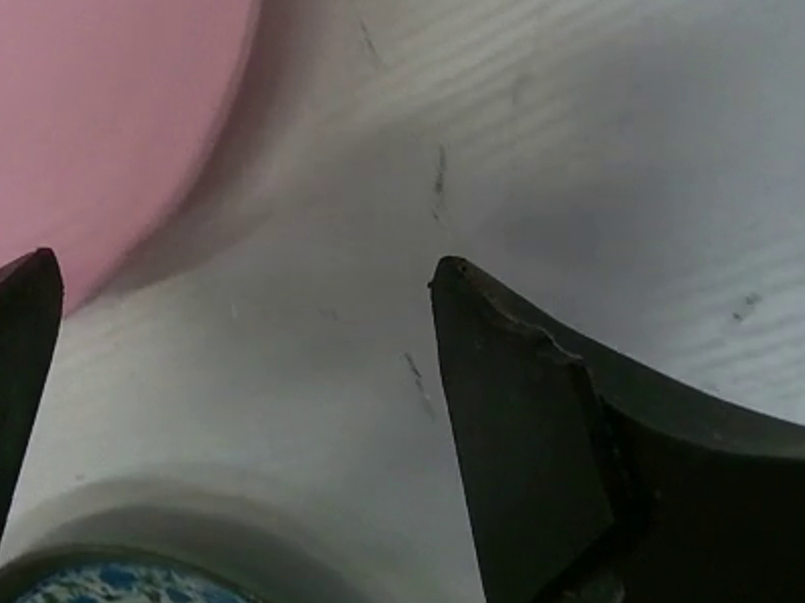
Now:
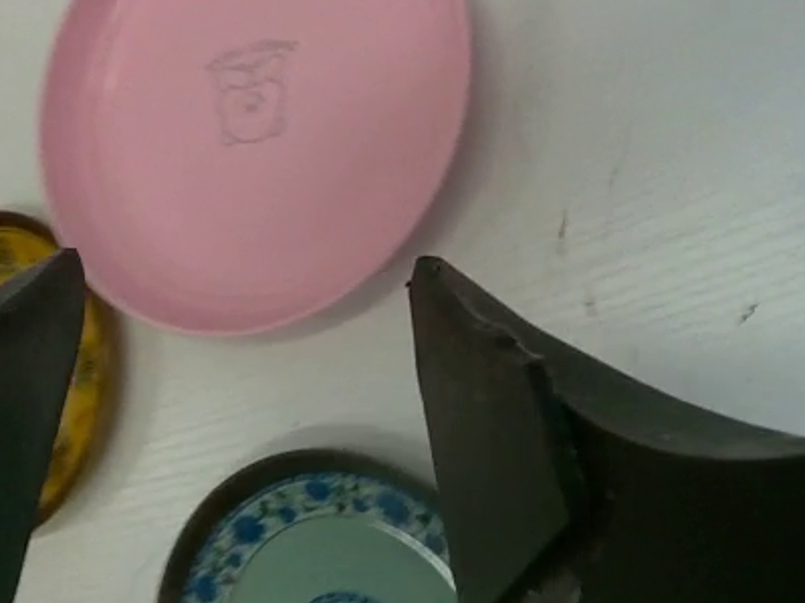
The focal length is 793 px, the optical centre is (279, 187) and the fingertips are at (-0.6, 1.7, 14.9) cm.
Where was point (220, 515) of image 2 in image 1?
out of view
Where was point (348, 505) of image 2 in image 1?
[162, 595]
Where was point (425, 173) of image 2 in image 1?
[210, 77]
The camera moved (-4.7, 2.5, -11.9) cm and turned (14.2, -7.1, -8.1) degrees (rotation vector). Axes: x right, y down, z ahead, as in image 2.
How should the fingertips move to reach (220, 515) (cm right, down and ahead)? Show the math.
Match in image 1: out of view, so can't triangulate
Estimated depth ≈ 30.1 cm
Right of the camera = (x - centre x) × depth / focal length = (220 - 279) × 30.1 / 793 = -2.2 cm
Down from the camera = (y - centre y) × depth / focal length = (515 - 187) × 30.1 / 793 = 12.4 cm
Offset = (right, down, depth) - fingertips = (-2.2, 12.4, 30.1) - (-0.6, 1.7, 14.9) = (-1.6, 10.7, 15.2) cm
Would closing now pinch that exact spot? no
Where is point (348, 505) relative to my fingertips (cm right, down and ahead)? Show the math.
Match in image 1: (162, 595)
Lens distortion: small
Corrected for the turn = (162, 595) rotated by (-14.2, 7.1, 8.1) degrees = (169, 857)
Disparity in y = 857 - 505 = 352 px
Pixels from centre = 857 - 187 = 670 px
Depth = (focal length × move down - pixels from centre × move ahead) / disparity = (793 × 2.5 - 670 × (-11.9)) / 352 = (1982.5 - (-7973)) / 352 = 9955.5 / 352 = 28.3 cm
Right of the camera = (x - centre x) × depth / focal length = (348 - 279) × 28.3 / 793 = 2.5 cm
Down from the camera = (y - centre y) × depth / focal length = (505 - 187) × 28.3 / 793 = 11.3 cm
Offset = (right, down, depth) - fingertips = (2.5, 11.3, 28.3) - (-0.6, 1.7, 14.9) = (3.1, 9.6, 13.4) cm
Would closing now pinch that exact spot? no
